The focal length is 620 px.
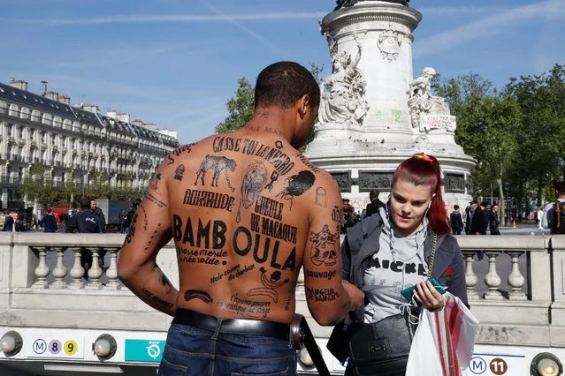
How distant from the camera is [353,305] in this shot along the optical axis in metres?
2.90

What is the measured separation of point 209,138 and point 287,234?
616 mm

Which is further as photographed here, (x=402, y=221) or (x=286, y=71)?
(x=402, y=221)

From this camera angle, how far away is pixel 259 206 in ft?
8.64

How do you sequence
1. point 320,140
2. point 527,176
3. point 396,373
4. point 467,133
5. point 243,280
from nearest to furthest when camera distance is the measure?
point 243,280 → point 396,373 → point 320,140 → point 467,133 → point 527,176

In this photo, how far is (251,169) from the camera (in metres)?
2.70

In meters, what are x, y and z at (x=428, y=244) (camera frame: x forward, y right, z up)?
(3.18, 0.75, -0.29)

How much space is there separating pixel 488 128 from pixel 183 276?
143 ft

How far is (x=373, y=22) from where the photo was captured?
21453 millimetres

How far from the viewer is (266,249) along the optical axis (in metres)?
2.61

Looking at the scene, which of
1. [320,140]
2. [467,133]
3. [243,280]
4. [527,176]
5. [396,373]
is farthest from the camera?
[527,176]

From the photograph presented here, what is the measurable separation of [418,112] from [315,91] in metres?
19.8

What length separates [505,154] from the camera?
45.2 metres

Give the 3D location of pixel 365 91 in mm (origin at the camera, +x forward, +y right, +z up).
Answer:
(21531, 2908, 3387)

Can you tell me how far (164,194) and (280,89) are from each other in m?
0.71

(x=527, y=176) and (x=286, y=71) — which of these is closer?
(x=286, y=71)

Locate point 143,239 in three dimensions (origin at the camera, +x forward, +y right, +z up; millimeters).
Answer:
(2766, -624, -232)

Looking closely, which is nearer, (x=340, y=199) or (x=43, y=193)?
(x=340, y=199)

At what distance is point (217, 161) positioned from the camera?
2750 millimetres

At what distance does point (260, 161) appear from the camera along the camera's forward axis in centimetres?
270

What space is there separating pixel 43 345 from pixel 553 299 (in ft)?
17.1

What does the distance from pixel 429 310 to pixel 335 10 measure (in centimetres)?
2053

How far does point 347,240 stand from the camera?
325 centimetres
